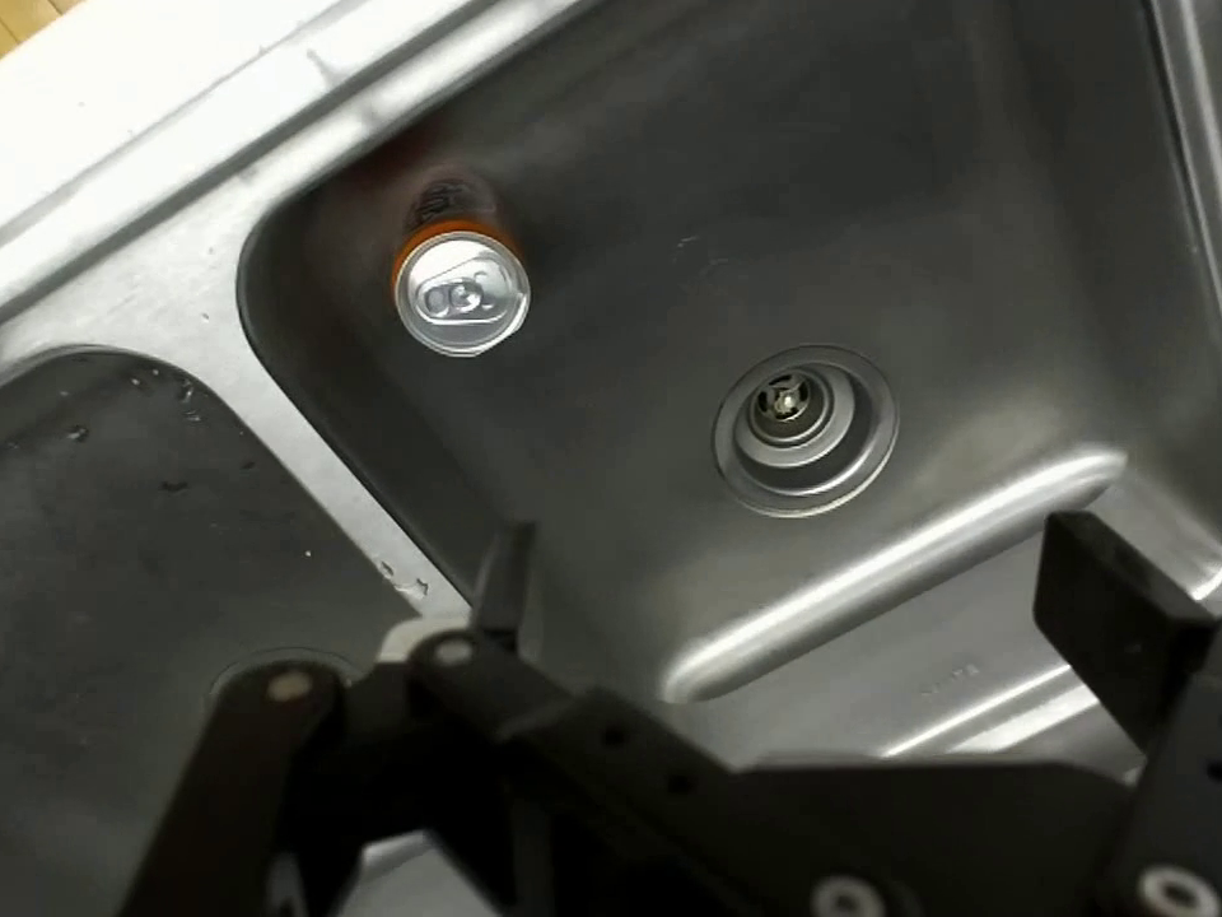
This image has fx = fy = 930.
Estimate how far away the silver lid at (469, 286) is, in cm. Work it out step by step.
Actual span ≈ 5.3 cm
Edge pixels: (407, 328), (515, 256)
Span in pixels = sqrt((515 - 407)^2 + (328 - 256)^2) = 130 px
Distance = focal length * actual span / span in pixels = 930 * 5.3 / 130 = 37.9 cm
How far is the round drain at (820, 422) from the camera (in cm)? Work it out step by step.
Actual span ≈ 11.1 cm
Edge pixels: (721, 473), (887, 389)
Span in pixels = sqrt((887 - 721)^2 + (473 - 389)^2) = 186 px
Distance = focal length * actual span / span in pixels = 930 * 11.1 / 186 = 55.5 cm
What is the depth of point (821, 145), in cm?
47.6
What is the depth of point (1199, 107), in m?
0.366
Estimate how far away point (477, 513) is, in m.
0.497
